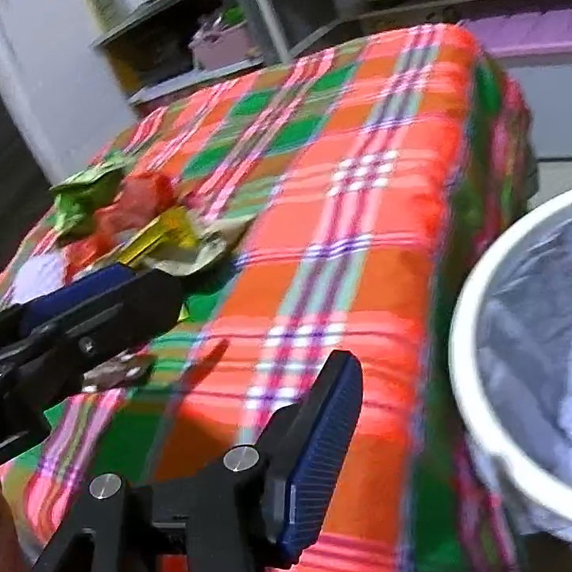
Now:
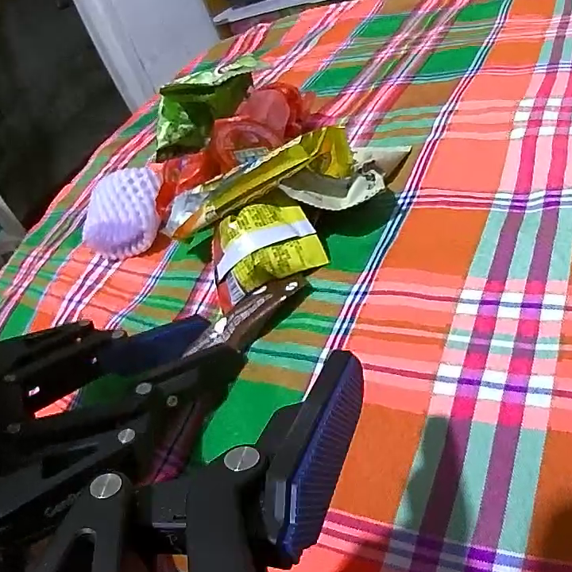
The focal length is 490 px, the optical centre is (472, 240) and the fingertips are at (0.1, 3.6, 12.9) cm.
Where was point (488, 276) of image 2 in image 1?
[291, 315]
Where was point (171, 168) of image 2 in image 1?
[75, 251]
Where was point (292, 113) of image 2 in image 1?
[163, 196]
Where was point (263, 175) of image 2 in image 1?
[133, 251]
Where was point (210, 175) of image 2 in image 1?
[99, 255]
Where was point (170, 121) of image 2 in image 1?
[65, 213]
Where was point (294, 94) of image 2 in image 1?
[165, 179]
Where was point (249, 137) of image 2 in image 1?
[123, 222]
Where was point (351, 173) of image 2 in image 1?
[200, 243]
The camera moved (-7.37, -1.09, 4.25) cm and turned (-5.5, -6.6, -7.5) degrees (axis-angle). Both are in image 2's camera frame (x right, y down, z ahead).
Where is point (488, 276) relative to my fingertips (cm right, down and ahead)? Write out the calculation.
Same point in image 1: (291, 315)
Lens distortion: too large to triangulate
Estimated depth ≈ 20.4 cm
Right of the camera = (x - centre x) * depth / focal length = (488 - 472) * 20.4 / 490 = 0.7 cm
Down from the camera = (y - centre y) * depth / focal length = (276 - 240) * 20.4 / 490 = 1.5 cm
Offset = (right, down, depth) - fingertips = (0.7, 1.5, 20.4) - (0.1, 3.6, 12.9) = (0.6, -2.1, 7.5) cm
Would the fingertips close on that exact spot? no
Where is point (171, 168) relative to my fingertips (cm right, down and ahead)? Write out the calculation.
Same point in image 1: (75, 251)
Lens distortion: too large to triangulate
Estimated depth ≈ 27.9 cm
Right of the camera ≈ -20.0 cm
Down from the camera ≈ -4.8 cm
Offset = (right, down, depth) - fingertips = (-20.0, -4.8, 27.9) - (0.1, 3.6, 12.9) = (-20.1, -8.4, 15.0) cm
Would the fingertips close on that exact spot? no
